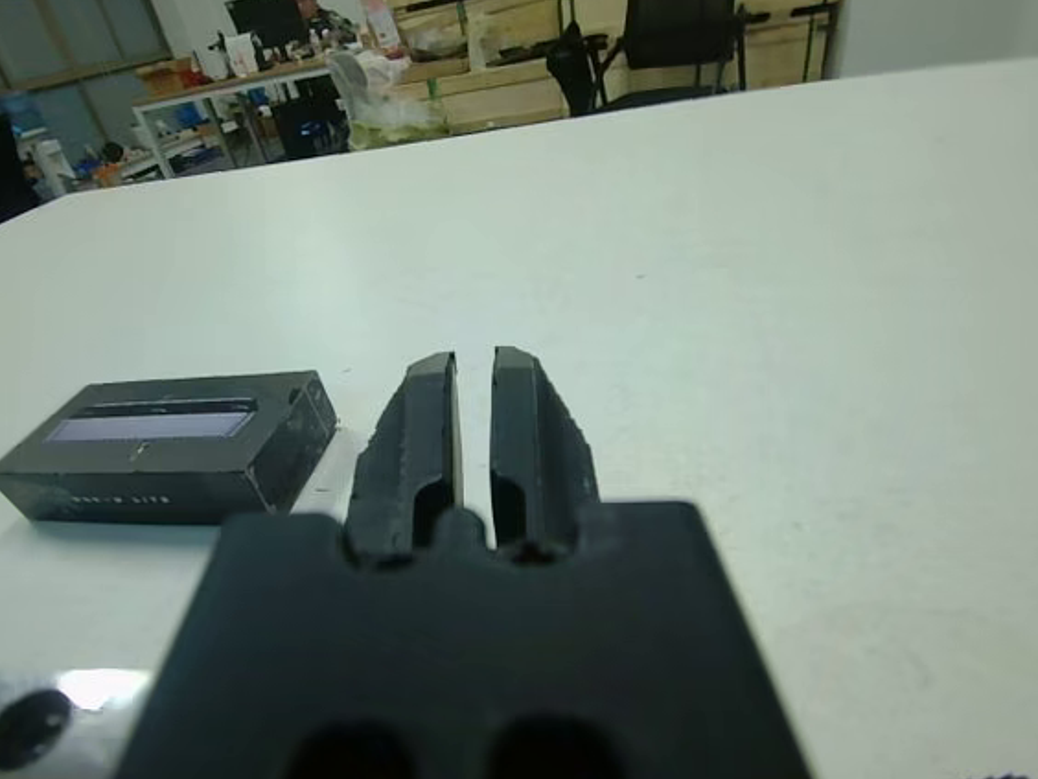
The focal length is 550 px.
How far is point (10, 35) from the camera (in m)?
3.559
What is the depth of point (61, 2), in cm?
381.2
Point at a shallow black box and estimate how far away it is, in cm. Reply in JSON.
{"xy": [208, 448], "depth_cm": 18.5}
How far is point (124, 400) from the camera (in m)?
0.221
